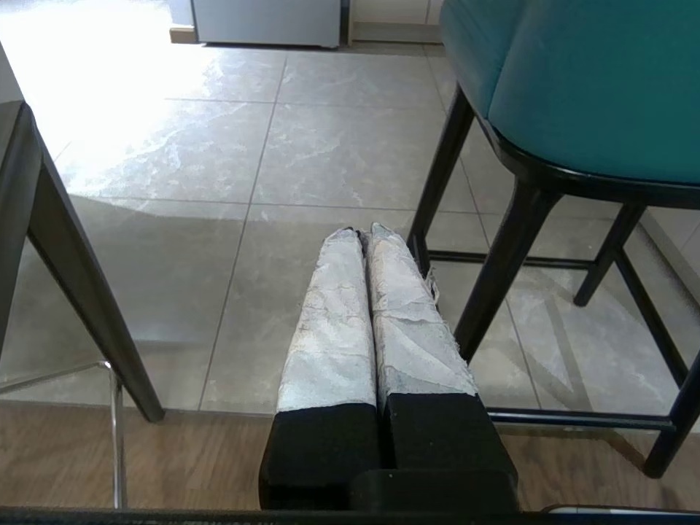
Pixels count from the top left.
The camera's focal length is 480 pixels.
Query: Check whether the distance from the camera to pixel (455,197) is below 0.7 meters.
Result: no
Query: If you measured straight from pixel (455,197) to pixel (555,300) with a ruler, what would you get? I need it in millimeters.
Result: Roughly 392 millimeters in a straight line.
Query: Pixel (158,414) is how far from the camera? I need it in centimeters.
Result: Somewhere near 74.5 centimeters.
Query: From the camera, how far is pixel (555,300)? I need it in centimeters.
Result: Approximately 102.8 centimeters.
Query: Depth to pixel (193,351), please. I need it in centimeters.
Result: Roughly 86.5 centimeters.
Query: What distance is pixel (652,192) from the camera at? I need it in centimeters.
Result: Approximately 39.8 centimeters.
